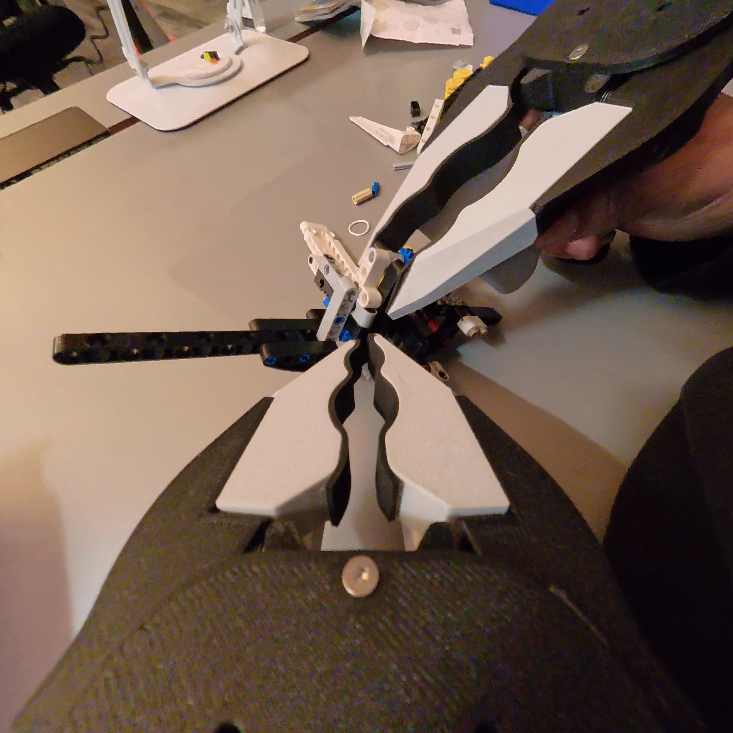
Question: Estimate how far from the lens the black beam at (x=159, y=345) is. I need it in m. A rough figure will do.
Answer: 0.11 m

Question: Estimate how far from the lens the assembly at (x=349, y=285) is. I need it in m. A rough figure will do.
Answer: 0.13 m

Question: Estimate how far from the lens the grey table at (x=159, y=238) is. I need it in m. A rough figure will do.
Answer: 0.26 m

Question: Estimate how far from the lens the surface at (x=434, y=289) is. I need it in m. A rough figure will do.
Answer: 0.13 m

Question: Estimate how far from the lens the surface at (x=184, y=138) is. I need it in m. A rough figure will do.
Answer: 0.33 m

Question: Estimate how far from the lens the surface at (x=492, y=397) is. I need it in m. A rough figure will do.
Answer: 0.17 m

